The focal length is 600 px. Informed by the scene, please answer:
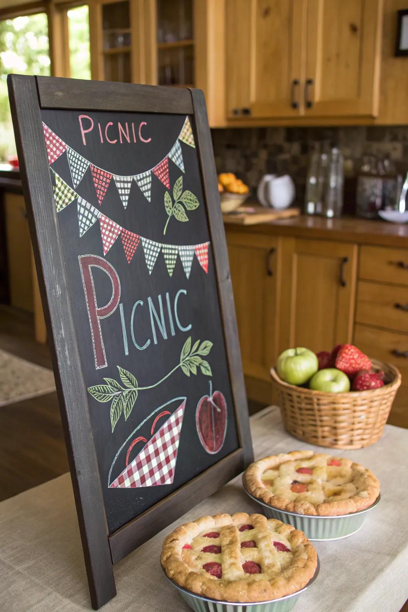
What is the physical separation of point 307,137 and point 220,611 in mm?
3131

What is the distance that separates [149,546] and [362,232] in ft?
6.69

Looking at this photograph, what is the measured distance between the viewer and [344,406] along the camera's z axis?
41.9 inches

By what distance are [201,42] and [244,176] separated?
86 cm

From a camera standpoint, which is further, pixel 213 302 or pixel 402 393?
pixel 402 393

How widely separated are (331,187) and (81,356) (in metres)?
2.70

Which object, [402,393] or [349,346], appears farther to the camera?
[402,393]

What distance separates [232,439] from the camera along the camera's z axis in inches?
39.4

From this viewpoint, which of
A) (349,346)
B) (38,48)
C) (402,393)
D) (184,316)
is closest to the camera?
(184,316)

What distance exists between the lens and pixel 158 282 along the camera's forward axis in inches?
33.7

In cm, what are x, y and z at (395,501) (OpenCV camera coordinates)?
(30, 30, 93)

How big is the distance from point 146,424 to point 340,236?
2034 mm

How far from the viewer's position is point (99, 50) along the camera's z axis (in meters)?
3.72

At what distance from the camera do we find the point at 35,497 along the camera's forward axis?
0.96m

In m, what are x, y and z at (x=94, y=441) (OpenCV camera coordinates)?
(-0.13, 0.17, 0.74)

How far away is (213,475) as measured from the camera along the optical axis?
3.05 ft

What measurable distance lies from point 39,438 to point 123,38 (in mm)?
2379

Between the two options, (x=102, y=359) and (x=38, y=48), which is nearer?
(x=102, y=359)

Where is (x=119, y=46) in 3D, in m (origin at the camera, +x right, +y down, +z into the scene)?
(-0.51, -1.56, 3.64)

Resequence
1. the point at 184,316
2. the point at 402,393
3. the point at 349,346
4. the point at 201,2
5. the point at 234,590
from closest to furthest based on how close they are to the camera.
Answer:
the point at 234,590 → the point at 184,316 → the point at 349,346 → the point at 402,393 → the point at 201,2

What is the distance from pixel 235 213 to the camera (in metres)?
3.12

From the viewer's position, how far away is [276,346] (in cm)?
308

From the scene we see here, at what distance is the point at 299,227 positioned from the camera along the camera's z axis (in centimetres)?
282
